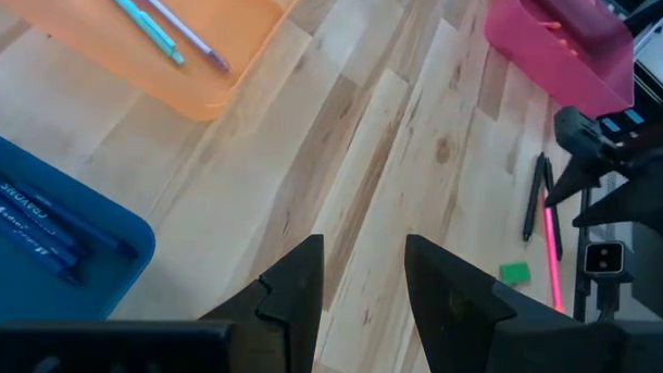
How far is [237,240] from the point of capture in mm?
290

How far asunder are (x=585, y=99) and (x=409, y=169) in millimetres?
365

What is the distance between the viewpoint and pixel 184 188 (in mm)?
284

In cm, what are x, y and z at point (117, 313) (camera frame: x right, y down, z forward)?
(-14.7, 8.8, 24.2)

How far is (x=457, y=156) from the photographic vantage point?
42.9 cm

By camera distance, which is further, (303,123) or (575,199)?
(575,199)

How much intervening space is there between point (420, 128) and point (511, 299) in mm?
367

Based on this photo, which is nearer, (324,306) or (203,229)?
(203,229)

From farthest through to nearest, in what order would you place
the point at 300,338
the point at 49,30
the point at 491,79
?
the point at 491,79
the point at 49,30
the point at 300,338

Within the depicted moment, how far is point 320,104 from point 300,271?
11.93 inches

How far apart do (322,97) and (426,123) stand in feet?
0.45

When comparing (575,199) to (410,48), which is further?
(575,199)

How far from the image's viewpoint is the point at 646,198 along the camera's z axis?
1.058ft

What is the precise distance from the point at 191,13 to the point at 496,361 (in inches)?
14.44

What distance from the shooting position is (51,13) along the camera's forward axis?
27.8 cm

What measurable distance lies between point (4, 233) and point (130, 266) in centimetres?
7.6

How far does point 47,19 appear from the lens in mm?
276

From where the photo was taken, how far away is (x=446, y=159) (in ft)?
1.38

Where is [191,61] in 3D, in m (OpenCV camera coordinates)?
(-0.124, -0.111, 0.316)

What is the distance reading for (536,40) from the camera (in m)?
0.49

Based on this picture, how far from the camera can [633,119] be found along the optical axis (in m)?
0.73

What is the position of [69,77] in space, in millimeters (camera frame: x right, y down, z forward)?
(-201, -83, 272)

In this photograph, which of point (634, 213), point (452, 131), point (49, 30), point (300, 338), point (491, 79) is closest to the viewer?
point (300, 338)
